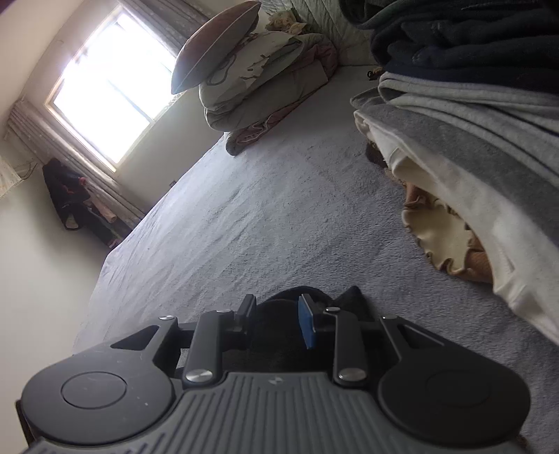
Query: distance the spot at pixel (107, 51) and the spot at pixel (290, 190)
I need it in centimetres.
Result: 287.1 cm
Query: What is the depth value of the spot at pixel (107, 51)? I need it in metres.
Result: 1.738 m
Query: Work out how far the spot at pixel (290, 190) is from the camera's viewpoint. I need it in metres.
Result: 0.460 m
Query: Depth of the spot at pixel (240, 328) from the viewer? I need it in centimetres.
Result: 8.8 cm
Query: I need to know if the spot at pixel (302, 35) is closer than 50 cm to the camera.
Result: No
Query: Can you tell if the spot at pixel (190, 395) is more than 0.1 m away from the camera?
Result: No
